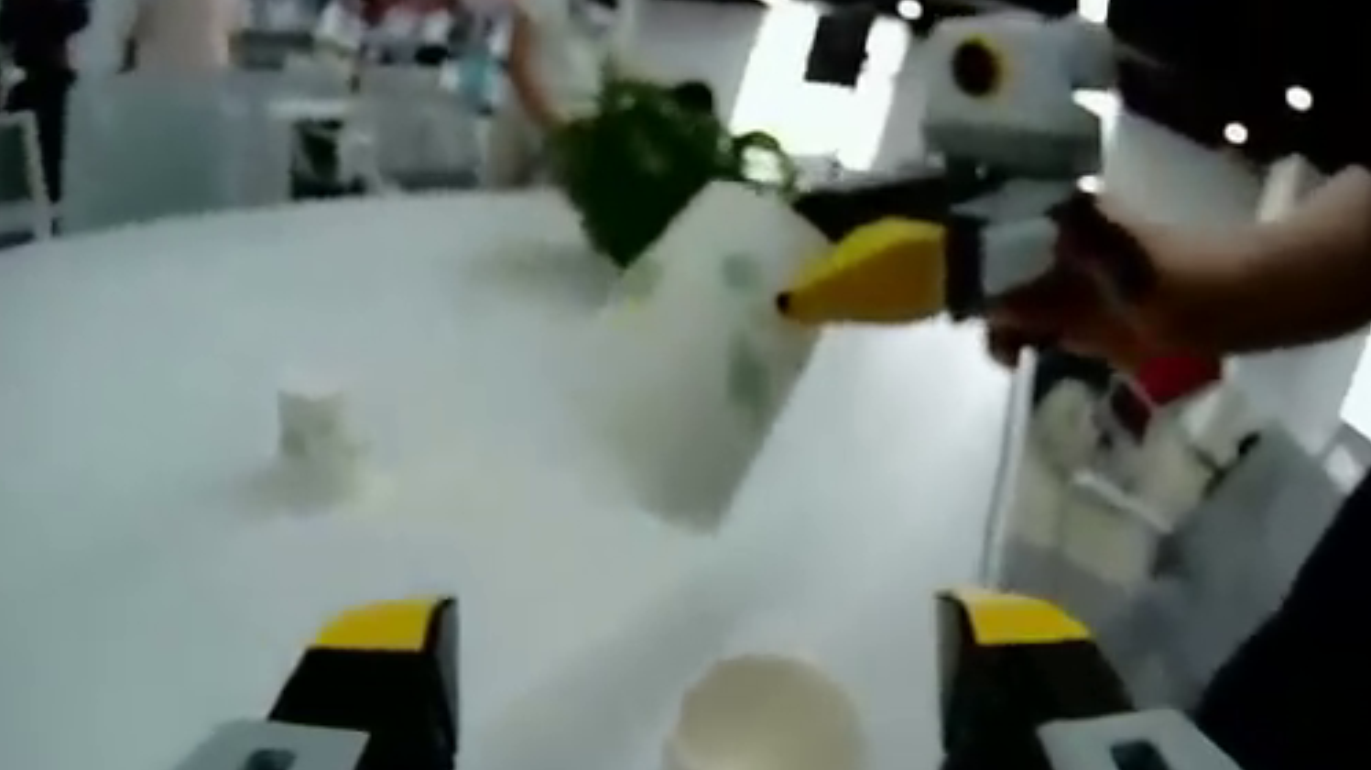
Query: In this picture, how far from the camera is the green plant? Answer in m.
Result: 0.689 meters
